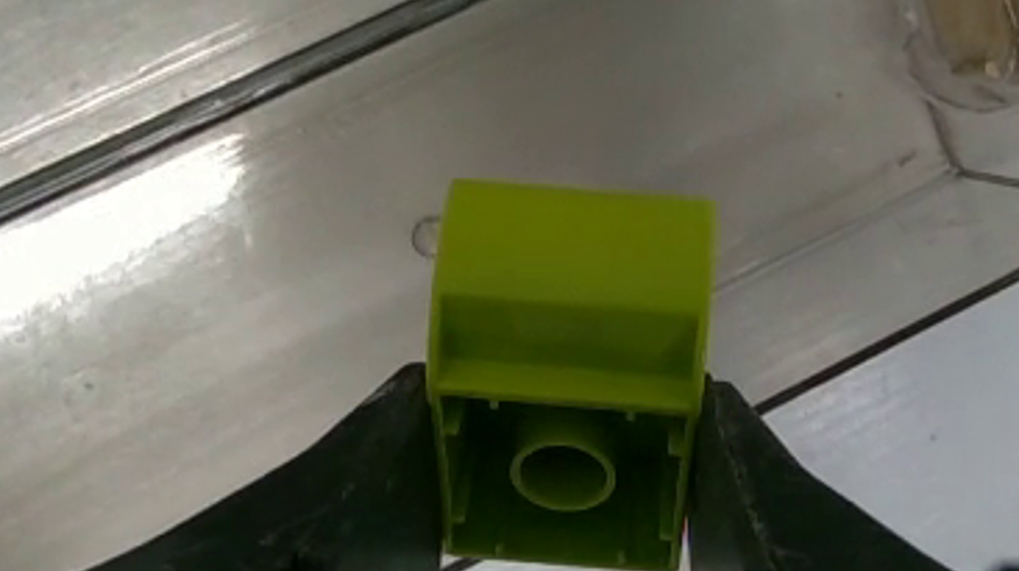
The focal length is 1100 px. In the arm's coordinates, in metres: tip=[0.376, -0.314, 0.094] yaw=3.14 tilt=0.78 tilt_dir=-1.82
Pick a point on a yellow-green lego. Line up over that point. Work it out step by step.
Yellow-green lego: pixel (569, 377)
Going straight down, the gripper lands at: (565, 399)
Error right in the picture ~ -0.004 m
Error up in the picture ~ 0.008 m
Picture right, in the arm's axes = (cos(yaw), sin(yaw)) = (cos(3.14), sin(3.14)) = (-1.000, 0.002)
Picture up, in the arm's axes = (-sin(yaw), cos(yaw)) = (-0.002, -1.000)
Move = error right * picture right + error up * picture up = -0.004 * (-1.000, 0.002) + 0.008 * (-0.002, -1.000) = (0.004, -0.008) m
Goal = tip + move = (0.376, -0.314) + (0.004, -0.008) = (0.380, -0.322) m
Distance to move = sqrt(0.004**2 + (-0.008)**2) = 0.009 m
Lined up already (within 0.02 m)? 0.009 < 0.02, so yes
